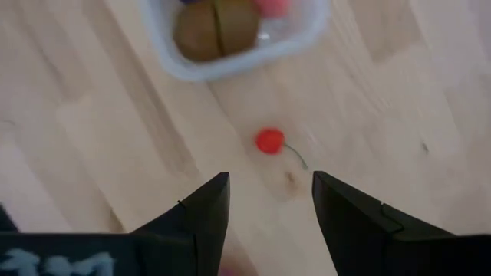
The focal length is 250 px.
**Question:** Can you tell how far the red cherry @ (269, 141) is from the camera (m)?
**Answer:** Around 0.22 m

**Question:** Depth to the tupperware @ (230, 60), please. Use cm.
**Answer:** Around 17 cm

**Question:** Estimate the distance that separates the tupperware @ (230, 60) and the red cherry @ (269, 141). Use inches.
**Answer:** Around 3 in

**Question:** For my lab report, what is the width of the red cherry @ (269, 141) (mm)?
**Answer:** Around 26 mm

